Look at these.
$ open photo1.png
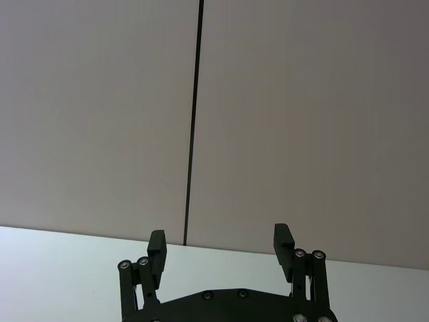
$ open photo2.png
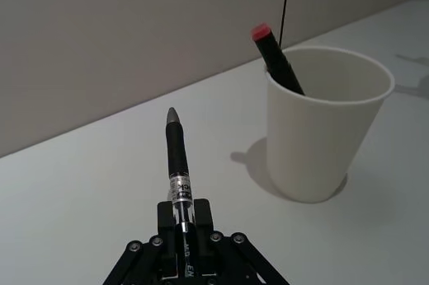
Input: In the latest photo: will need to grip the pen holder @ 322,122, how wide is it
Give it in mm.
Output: around 79 millimetres
